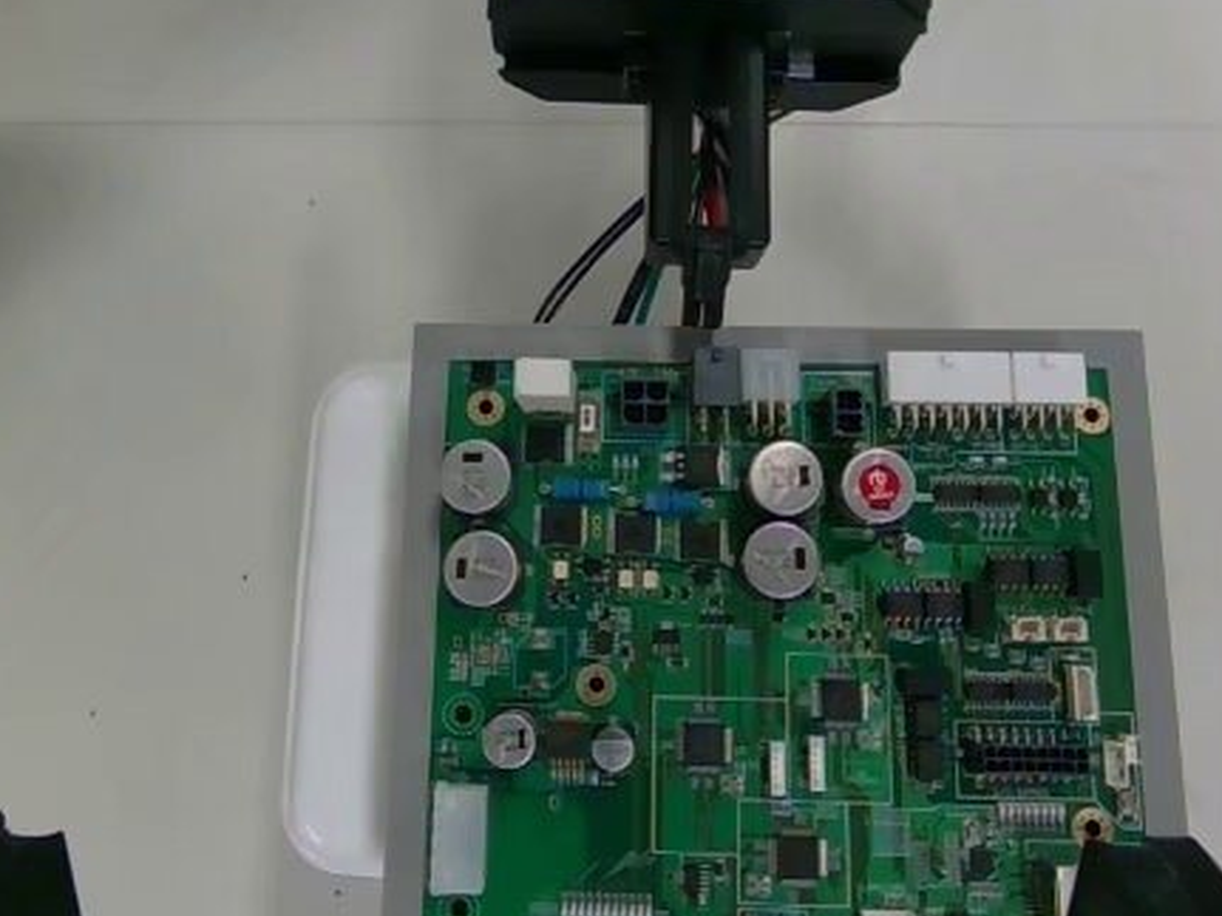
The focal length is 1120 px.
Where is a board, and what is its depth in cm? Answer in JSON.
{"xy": [616, 696], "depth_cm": 27.2}
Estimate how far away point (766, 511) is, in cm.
26.8
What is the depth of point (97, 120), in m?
0.487
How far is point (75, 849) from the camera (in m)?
0.410
